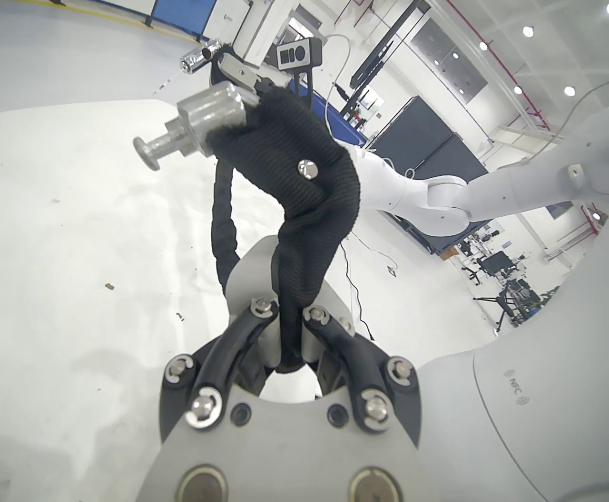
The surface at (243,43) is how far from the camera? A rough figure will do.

425 centimeters.

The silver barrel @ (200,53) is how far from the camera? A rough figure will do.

24 centimeters.

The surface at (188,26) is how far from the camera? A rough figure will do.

339 centimeters.

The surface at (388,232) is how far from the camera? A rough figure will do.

357 centimeters.

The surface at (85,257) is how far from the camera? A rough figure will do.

24 centimeters.

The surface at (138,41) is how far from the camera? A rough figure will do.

238 centimeters.

